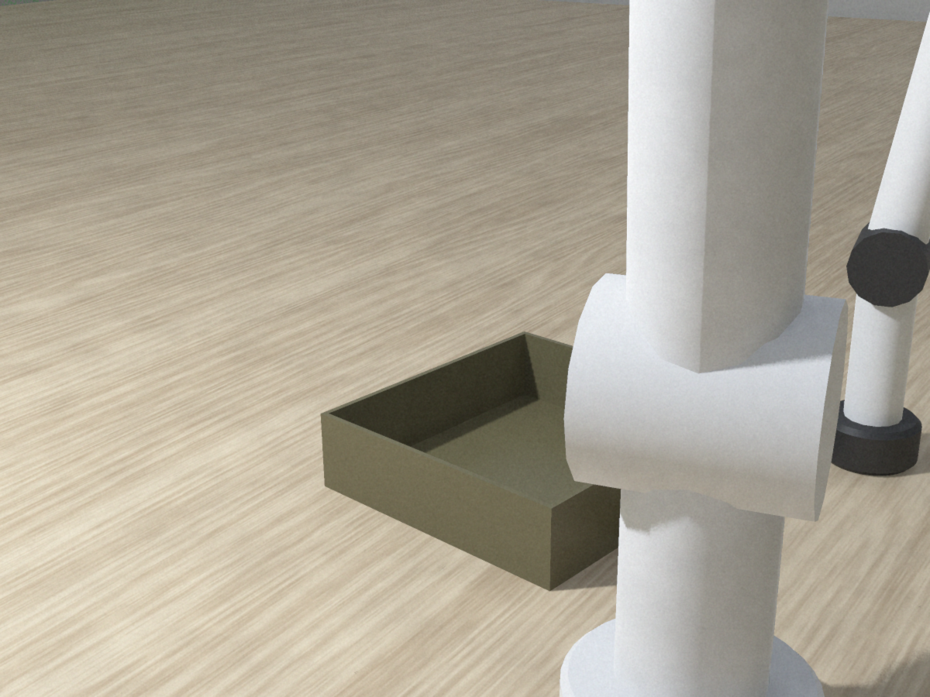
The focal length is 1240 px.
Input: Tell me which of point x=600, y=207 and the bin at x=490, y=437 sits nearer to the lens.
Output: bin at x=490, y=437
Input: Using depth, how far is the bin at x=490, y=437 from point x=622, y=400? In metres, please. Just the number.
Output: 0.440
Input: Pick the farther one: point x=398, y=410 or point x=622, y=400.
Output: point x=398, y=410
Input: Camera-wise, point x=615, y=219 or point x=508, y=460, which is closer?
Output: point x=508, y=460
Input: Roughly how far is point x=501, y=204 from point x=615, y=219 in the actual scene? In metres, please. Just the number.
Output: 0.168
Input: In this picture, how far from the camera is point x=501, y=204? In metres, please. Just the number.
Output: 1.667
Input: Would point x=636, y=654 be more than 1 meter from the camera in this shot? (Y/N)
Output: N
